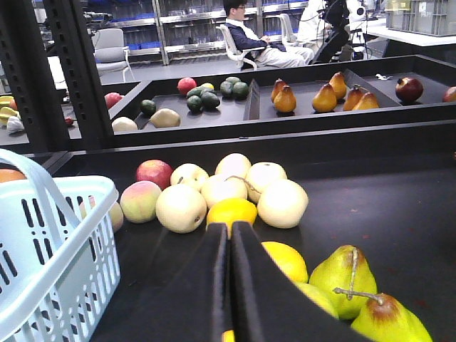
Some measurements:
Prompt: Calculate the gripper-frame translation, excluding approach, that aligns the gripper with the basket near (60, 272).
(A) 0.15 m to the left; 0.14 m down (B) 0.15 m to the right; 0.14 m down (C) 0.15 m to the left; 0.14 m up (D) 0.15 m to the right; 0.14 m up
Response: A

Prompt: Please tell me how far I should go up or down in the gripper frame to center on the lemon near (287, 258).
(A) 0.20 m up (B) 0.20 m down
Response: B

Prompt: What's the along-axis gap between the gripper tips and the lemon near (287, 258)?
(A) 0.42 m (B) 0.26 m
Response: B

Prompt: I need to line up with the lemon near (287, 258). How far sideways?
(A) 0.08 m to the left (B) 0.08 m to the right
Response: B

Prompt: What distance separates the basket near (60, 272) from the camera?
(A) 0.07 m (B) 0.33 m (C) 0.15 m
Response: B

